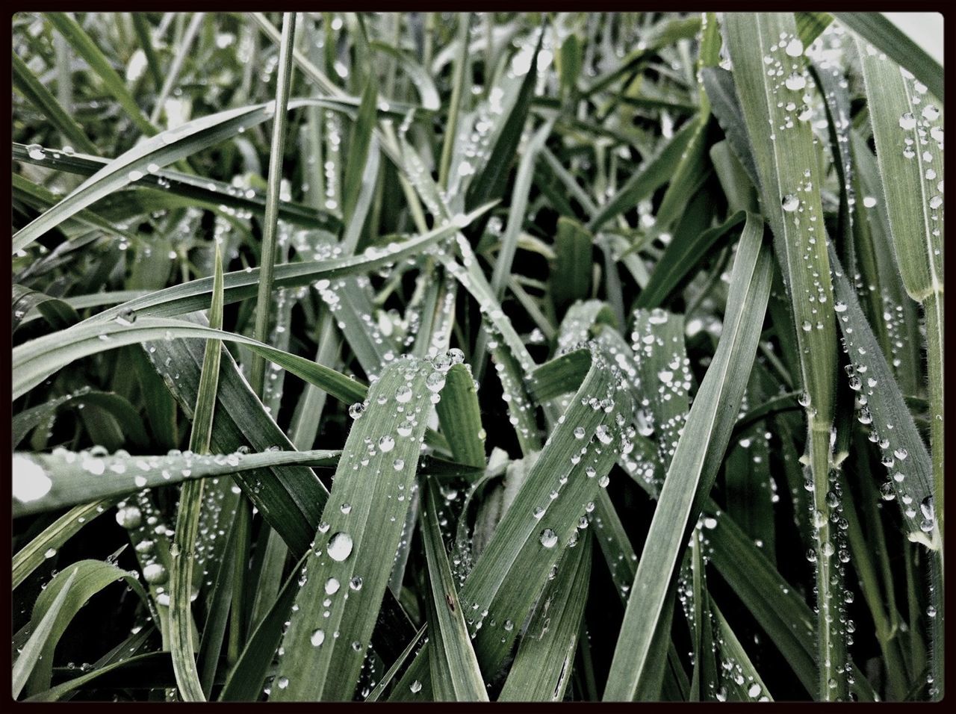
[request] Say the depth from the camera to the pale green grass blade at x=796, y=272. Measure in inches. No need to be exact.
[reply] ~4 in
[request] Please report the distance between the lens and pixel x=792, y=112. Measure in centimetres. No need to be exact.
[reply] ~11 cm
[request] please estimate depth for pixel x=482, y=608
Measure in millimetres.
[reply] ~84 mm
